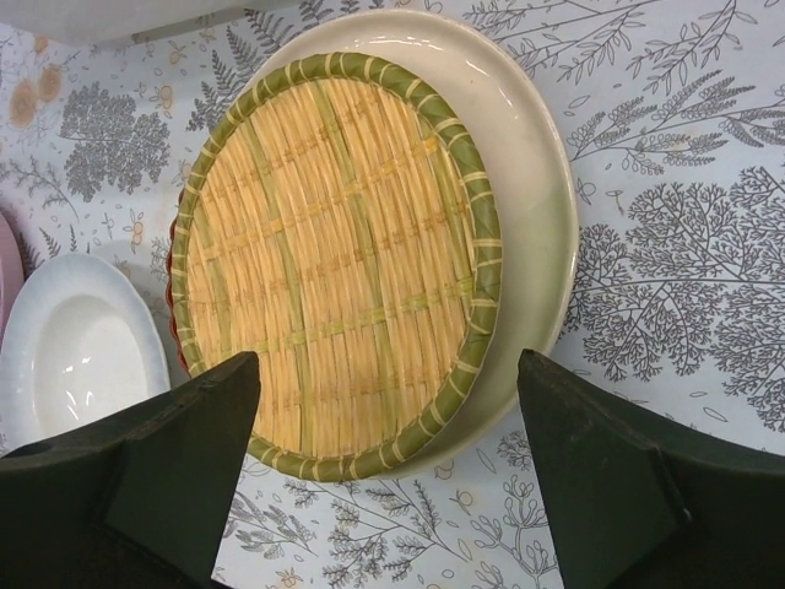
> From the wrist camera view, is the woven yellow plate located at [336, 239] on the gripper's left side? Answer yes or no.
yes
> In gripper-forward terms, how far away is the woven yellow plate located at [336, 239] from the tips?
The woven yellow plate located at [336, 239] lies ahead of the gripper tips, along the gripper axis, by 7.3 centimetres.
